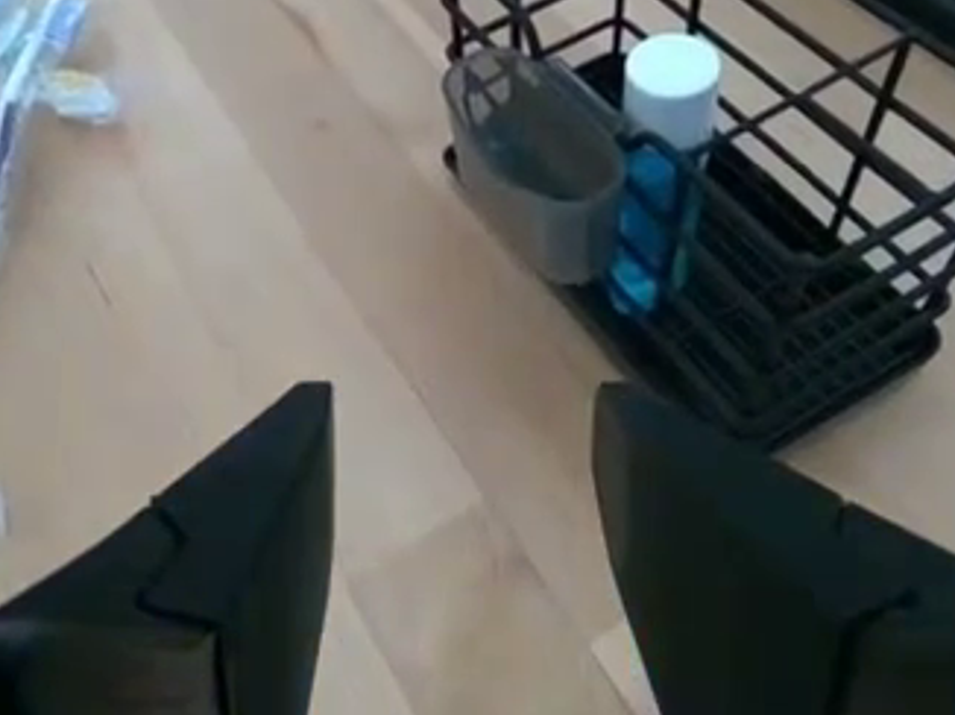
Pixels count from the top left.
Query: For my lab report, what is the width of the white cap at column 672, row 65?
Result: 2.1 cm wide.
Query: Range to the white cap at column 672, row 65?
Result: The white cap at column 672, row 65 sits about 22.9 cm away.
